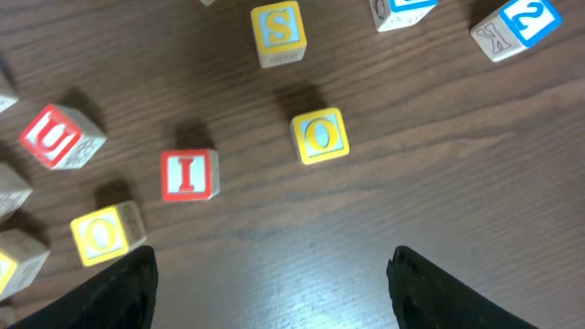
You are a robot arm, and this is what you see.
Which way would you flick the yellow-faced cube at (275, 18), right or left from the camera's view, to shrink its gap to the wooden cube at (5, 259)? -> left
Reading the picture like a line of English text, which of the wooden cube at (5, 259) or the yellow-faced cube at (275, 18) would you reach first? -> the wooden cube
